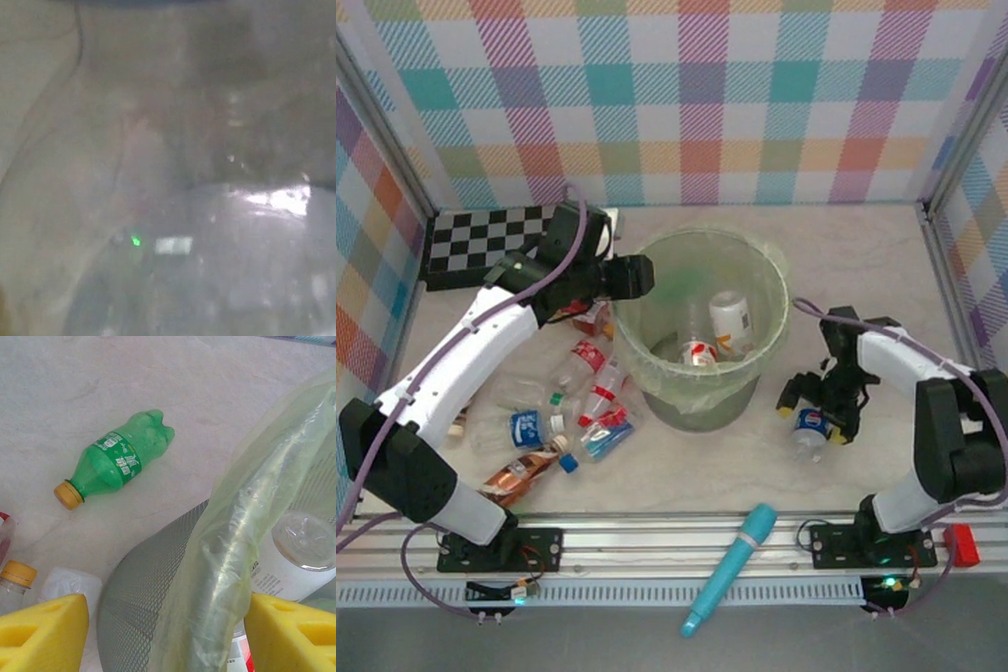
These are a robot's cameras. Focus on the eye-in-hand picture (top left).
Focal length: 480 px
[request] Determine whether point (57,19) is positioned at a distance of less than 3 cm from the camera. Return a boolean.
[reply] False
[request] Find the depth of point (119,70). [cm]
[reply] 8.2 cm
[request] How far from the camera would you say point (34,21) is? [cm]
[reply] 8.0 cm
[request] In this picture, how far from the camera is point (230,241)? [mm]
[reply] 81 mm
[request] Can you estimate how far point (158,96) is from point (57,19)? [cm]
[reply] 2.1 cm
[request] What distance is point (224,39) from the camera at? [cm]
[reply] 7.3 cm
